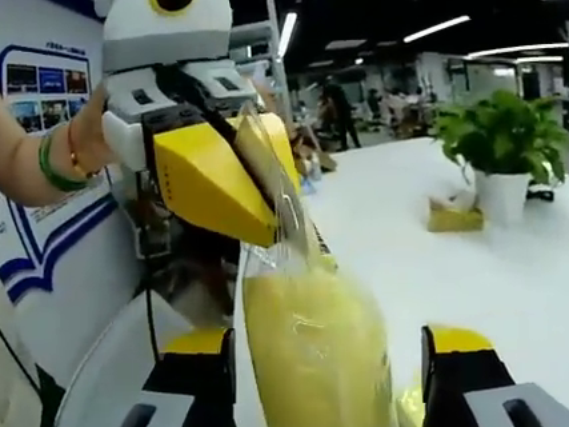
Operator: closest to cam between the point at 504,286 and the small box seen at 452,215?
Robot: the point at 504,286
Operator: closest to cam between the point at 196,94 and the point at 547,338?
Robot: the point at 196,94
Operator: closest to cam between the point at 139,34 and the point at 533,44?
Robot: the point at 139,34
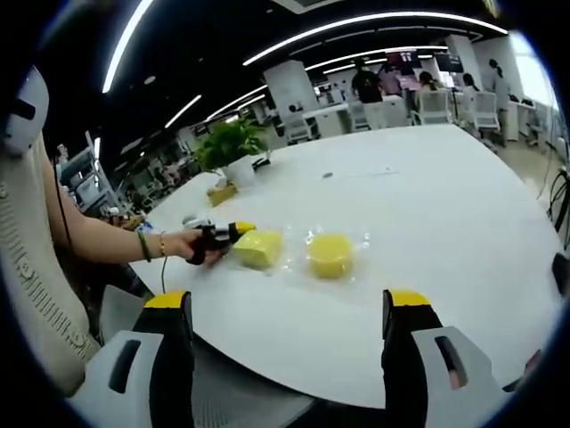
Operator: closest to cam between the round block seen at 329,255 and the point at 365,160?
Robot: the round block seen at 329,255
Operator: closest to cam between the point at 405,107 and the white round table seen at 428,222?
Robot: the white round table seen at 428,222
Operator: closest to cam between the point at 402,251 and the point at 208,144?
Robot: the point at 402,251
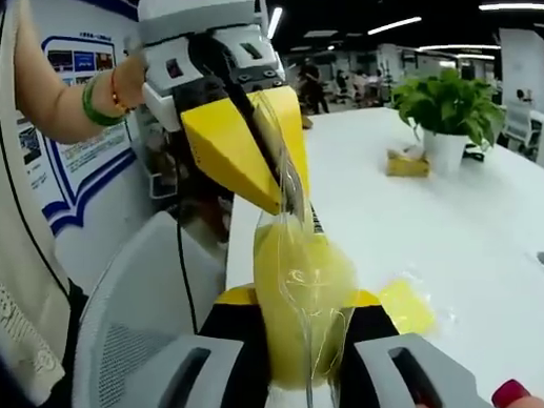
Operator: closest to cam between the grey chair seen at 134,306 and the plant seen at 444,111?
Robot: the grey chair
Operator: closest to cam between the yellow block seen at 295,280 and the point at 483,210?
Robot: the yellow block seen at 295,280
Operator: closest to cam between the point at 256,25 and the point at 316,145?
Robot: the point at 256,25
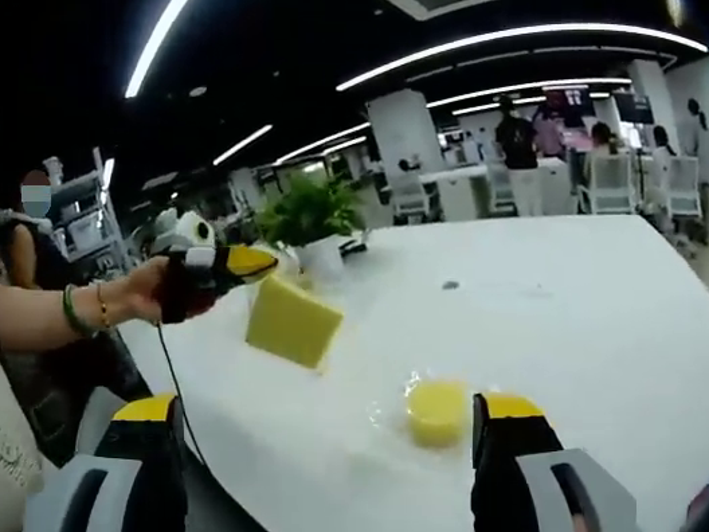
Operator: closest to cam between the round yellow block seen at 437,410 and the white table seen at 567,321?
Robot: the round yellow block
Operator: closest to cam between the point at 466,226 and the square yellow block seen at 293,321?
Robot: the square yellow block seen at 293,321
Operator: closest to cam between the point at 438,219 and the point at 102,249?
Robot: the point at 102,249
